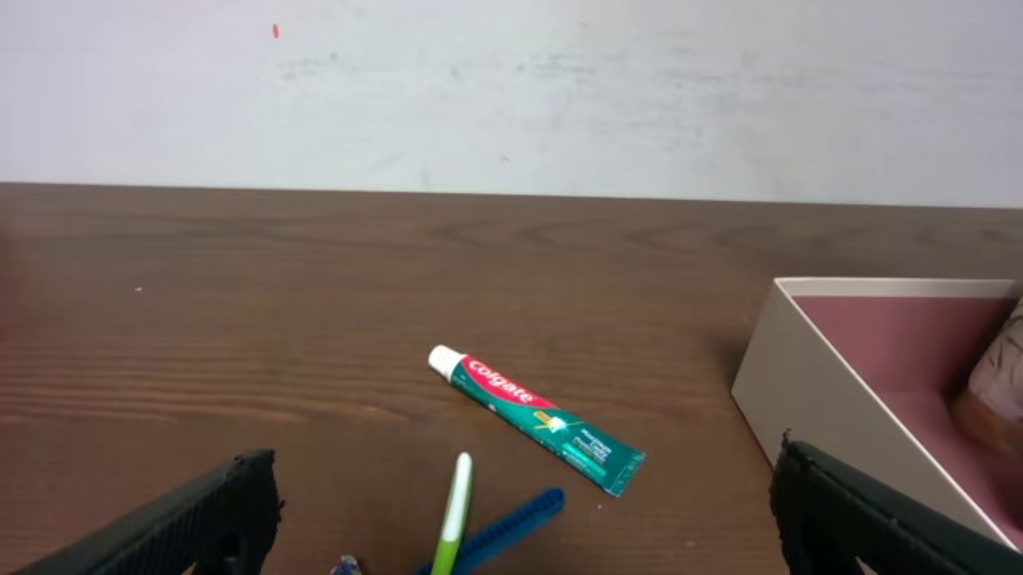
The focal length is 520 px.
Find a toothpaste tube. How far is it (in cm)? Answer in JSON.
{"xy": [581, 444], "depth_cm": 28.9}
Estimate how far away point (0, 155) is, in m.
0.556
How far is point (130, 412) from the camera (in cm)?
30.9
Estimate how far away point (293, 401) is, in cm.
32.3
